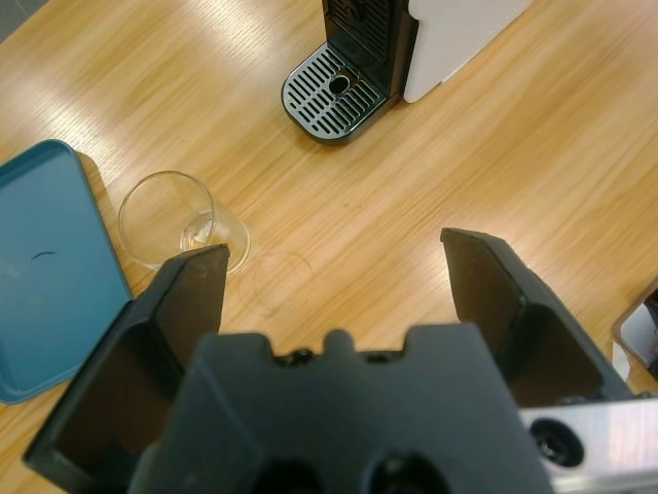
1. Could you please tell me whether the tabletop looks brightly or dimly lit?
The tabletop looks brightly lit, with some soft glare towards the upper left.
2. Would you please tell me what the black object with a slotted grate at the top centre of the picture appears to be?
A coffee machine with a drip tray
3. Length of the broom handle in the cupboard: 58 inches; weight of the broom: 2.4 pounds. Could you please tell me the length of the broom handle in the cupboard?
The broom handle in the cupboard is 58 inches long.
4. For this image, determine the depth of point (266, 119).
Point (266, 119) sits 30.3 cm from the camera.
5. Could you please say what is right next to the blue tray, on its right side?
A clear drinking glass
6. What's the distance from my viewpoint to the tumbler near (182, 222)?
The depth of the tumbler near (182, 222) is 29.6 cm.
